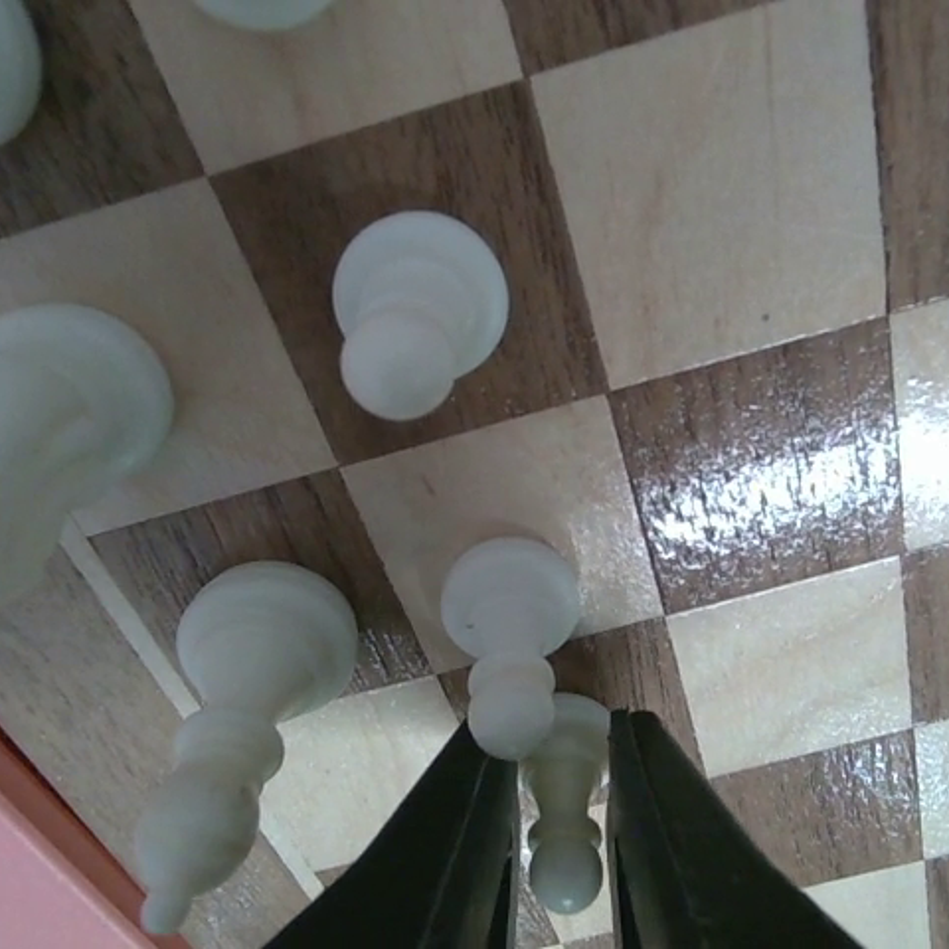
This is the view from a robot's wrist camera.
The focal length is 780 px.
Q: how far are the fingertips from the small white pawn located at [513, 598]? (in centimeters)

2.5 cm

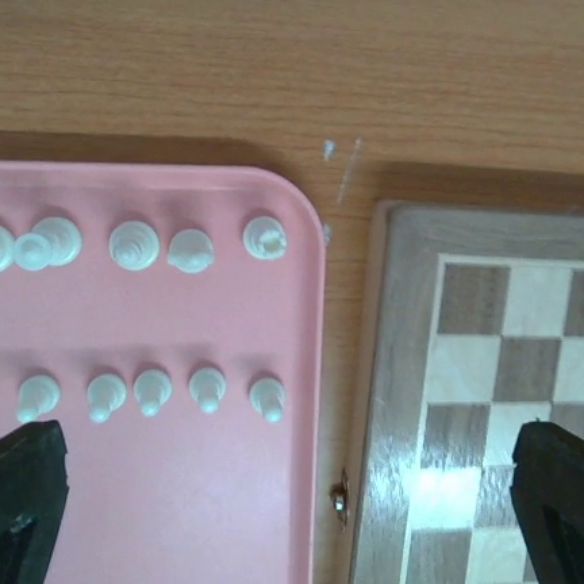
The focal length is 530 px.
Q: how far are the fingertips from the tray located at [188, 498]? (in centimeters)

16.5 cm

